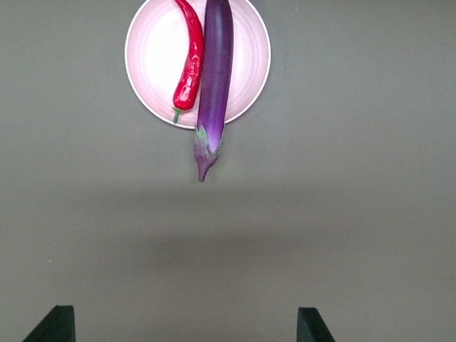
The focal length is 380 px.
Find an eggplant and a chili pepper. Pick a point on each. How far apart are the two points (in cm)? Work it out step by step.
Eggplant: pixel (218, 14), depth ≈ 47.9 cm
Chili pepper: pixel (185, 94), depth ≈ 50.9 cm
Offset across the image ≈ 10.5 cm
Depth offset = 50.9 - 47.9 = 3.0 cm
Total distance = √(offset across the image² + depth offset²) = √(10.5² + 3.0²) = 10.9 cm
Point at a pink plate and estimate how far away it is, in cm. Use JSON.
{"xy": [157, 38], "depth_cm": 52.4}
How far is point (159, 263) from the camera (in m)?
0.563
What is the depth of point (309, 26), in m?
0.527
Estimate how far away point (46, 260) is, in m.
0.565
